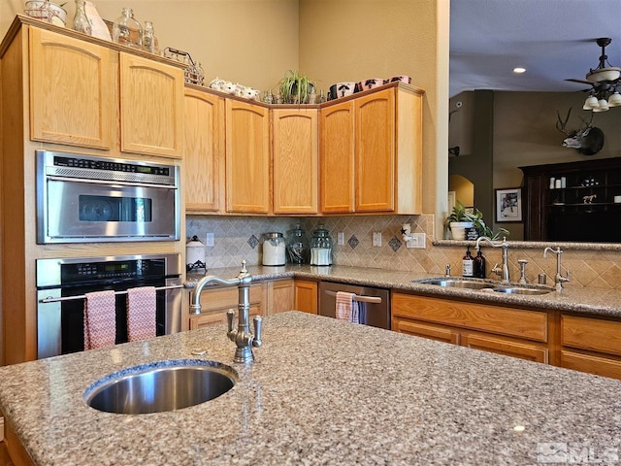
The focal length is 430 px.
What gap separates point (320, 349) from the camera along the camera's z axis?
1.28 metres

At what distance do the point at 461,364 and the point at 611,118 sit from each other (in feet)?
22.7

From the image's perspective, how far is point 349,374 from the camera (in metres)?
1.08

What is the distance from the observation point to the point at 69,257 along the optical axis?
2.34 m

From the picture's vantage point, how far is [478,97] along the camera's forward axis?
7.89 meters

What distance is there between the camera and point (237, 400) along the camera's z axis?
0.92 m

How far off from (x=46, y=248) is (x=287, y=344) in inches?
63.8

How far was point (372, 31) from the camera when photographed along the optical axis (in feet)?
12.2

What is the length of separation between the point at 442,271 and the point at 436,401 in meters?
2.33

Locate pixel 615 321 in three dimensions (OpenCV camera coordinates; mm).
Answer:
(1330, 387, 1890)

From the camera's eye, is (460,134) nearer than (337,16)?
No

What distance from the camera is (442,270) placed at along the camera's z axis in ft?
10.3

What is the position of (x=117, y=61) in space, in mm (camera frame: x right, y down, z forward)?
(-1129, -1004, 2541)

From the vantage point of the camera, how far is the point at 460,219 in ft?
10.4

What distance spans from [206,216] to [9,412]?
9.05 feet

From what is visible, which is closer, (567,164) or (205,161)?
(205,161)

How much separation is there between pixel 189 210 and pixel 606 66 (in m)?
5.43

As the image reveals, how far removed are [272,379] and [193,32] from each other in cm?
339

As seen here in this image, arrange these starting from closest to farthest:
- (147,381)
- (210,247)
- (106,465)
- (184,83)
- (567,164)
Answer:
(106,465) → (147,381) → (184,83) → (210,247) → (567,164)

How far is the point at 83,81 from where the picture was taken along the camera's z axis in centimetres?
239

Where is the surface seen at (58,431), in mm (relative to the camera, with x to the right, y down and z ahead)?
(-455, 358, 783)

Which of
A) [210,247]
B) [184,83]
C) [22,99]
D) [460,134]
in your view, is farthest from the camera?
[460,134]
